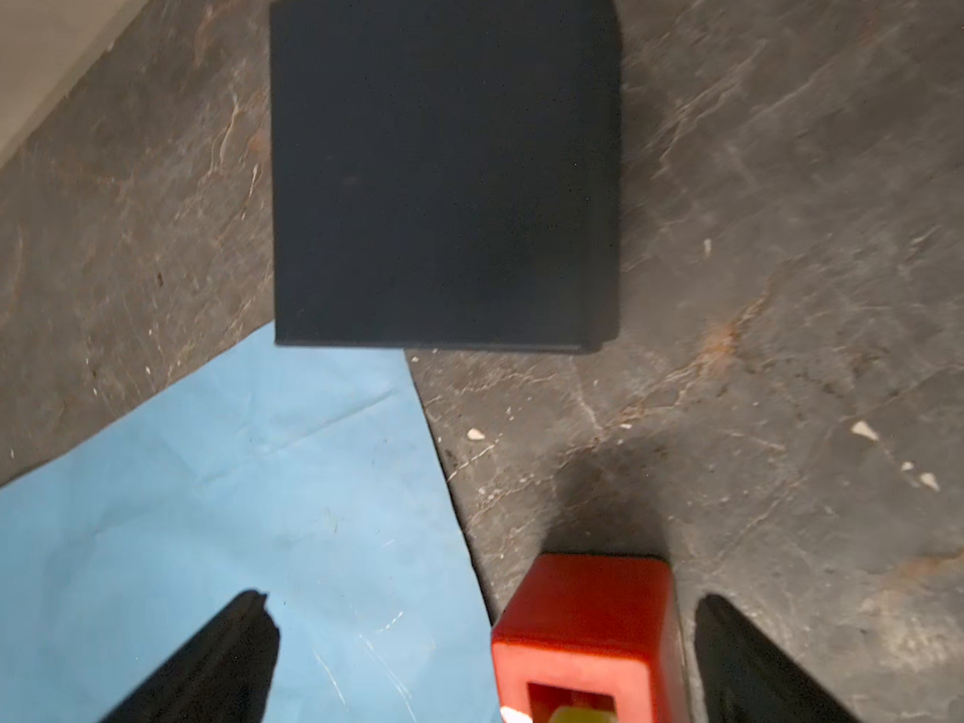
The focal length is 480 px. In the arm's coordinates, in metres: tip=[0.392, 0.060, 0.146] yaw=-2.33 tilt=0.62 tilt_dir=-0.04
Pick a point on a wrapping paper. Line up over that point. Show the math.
Wrapping paper: at (211, 528)
Going straight down, the gripper lands at: (620, 457)
Gap right in the image ≈ -0.276 m
Gap up in the image ≈ -0.075 m
Image right, in the arm's axes = (cos(yaw), sin(yaw)) = (cos(-2.33), sin(-2.33)) = (-0.688, -0.725)
Image up, in the arm's axes = (-sin(yaw), cos(yaw)) = (0.725, -0.688)
Move = gap right * image right + gap up * image up = -0.276 * (-0.688, -0.725) + (-0.075) * (0.725, -0.688) = (0.136, 0.252) m
New position = tip + move = (0.392, 0.060) + (0.136, 0.252) = (0.528, 0.312) m
Length of the move = sqrt(0.136^2 + 0.252^2) = 0.286 m
Lined up already (within 0.02 m)? 0.286 >= 0.02, so no
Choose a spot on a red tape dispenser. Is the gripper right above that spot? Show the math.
Red tape dispenser: at (591, 625)
Going straight down, the gripper lands at: (620, 457)
Gap right in the image ≈ 0.000 m
Gap up in the image ≈ -0.044 m
Image right, in the arm's axes = (cos(yaw), sin(yaw)) = (cos(-2.33), sin(-2.33)) = (-0.688, -0.725)
Image up, in the arm's axes = (-sin(yaw), cos(yaw)) = (0.725, -0.688)
Move = gap right * image right + gap up * image up = 0.000 * (-0.688, -0.725) + (-0.044) * (0.725, -0.688) = (-0.032, 0.030) m
New position = tip + move = (0.392, 0.060) + (-0.032, 0.030) = (0.360, 0.090) m
Length of the move = sqrt((-0.032)^2 + 0.030^2) = 0.044 m
Lined up (within 0.02 m)? 0.044 >= 0.02, so no
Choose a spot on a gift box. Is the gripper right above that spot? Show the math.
Gift box: at (443, 132)
Going straight down, the gripper lands at: (620, 457)
Gap right in the image ≈ -0.046 m
Gap up in the image ≈ 0.115 m
Image right, in the arm's axes = (cos(yaw), sin(yaw)) = (cos(-2.33), sin(-2.33)) = (-0.688, -0.725)
Image up, in the arm's axes = (-sin(yaw), cos(yaw)) = (0.725, -0.688)
Move = gap right * image right + gap up * image up = -0.046 * (-0.688, -0.725) + 0.115 * (0.725, -0.688) = (0.115, -0.046) m
New position = tip + move = (0.392, 0.060) + (0.115, -0.046) = (0.507, 0.014) m
Length of the move = sqrt(0.115^2 + (-0.046)^2) = 0.124 m
Lined up (within 0.02 m)? 0.124 >= 0.02, so no
